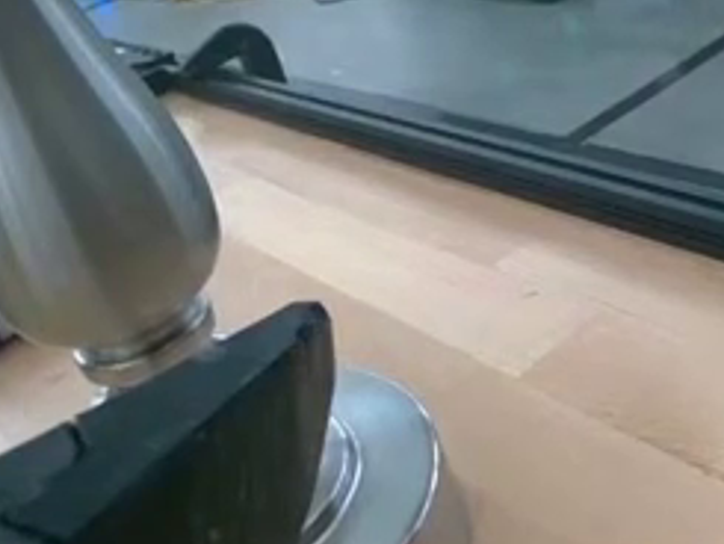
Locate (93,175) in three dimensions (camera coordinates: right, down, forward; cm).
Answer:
(-5.9, -2.2, 23.0)

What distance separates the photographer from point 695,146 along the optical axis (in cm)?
186.2

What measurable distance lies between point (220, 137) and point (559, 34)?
2120mm

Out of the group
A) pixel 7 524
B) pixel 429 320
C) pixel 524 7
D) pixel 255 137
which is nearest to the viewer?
pixel 7 524

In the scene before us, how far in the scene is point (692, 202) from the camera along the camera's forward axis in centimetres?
40.2

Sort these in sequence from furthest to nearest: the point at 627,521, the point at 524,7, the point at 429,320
1. the point at 524,7
2. the point at 429,320
3. the point at 627,521

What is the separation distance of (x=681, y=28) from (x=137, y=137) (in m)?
2.407

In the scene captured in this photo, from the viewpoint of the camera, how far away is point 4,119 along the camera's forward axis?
0.734 feet

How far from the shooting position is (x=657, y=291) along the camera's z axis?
36.9 cm

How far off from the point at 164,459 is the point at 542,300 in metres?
0.327

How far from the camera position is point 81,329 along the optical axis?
0.804 feet

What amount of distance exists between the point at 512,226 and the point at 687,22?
221.6 cm

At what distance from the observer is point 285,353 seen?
0.095 m

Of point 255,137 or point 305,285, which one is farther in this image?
point 255,137

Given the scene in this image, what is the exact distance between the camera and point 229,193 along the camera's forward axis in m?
0.581

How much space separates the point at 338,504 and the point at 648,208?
8.42 inches

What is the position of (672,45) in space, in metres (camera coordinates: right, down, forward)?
(0.787, -0.575, 2.302)

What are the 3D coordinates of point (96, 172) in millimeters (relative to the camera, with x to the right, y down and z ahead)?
(-58, -23, 230)

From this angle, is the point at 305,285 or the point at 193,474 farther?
the point at 305,285

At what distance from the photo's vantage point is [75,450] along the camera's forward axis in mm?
76

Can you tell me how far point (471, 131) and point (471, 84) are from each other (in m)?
1.967

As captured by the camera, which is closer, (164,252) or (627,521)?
(164,252)

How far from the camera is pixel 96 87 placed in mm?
229
